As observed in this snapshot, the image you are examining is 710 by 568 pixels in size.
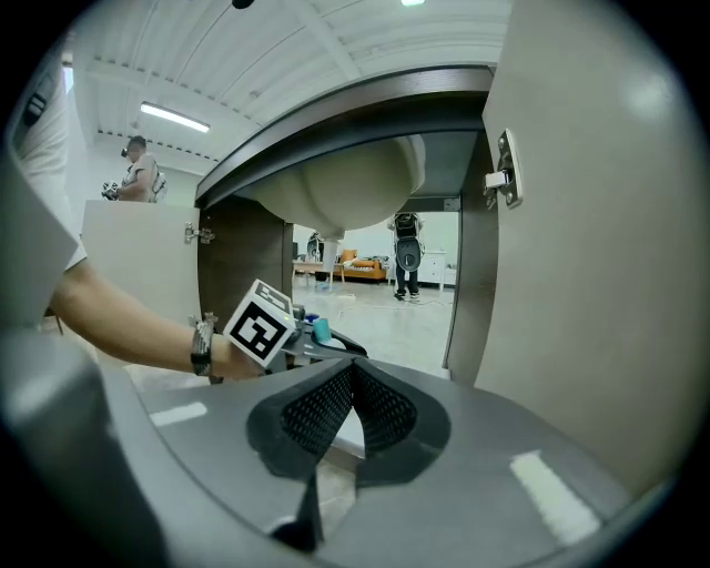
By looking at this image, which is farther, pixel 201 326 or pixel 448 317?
pixel 448 317

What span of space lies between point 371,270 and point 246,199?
3234 mm

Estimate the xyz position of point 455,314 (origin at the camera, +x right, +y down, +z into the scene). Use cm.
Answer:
(33.5, 11.9, 50.2)

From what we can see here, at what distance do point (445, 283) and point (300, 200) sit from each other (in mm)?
4014

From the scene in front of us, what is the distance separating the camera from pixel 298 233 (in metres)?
5.32

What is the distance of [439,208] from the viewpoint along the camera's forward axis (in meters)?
0.54

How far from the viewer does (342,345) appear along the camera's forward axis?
9.86 inches

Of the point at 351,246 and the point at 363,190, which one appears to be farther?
the point at 351,246

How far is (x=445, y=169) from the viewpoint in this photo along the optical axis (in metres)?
0.35

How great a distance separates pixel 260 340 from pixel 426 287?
148.20 inches

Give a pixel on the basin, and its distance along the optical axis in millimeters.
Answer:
[344, 188], 336 millimeters

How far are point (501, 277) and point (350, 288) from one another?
298.8 centimetres

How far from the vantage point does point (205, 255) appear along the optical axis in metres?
0.45

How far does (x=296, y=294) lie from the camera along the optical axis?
245.7 centimetres

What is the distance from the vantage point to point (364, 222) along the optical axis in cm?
45.8

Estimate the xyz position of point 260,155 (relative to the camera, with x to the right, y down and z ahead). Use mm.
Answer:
(-167, -218, 235)

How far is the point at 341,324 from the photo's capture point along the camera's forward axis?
1390 mm

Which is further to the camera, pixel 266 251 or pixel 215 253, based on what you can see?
pixel 266 251
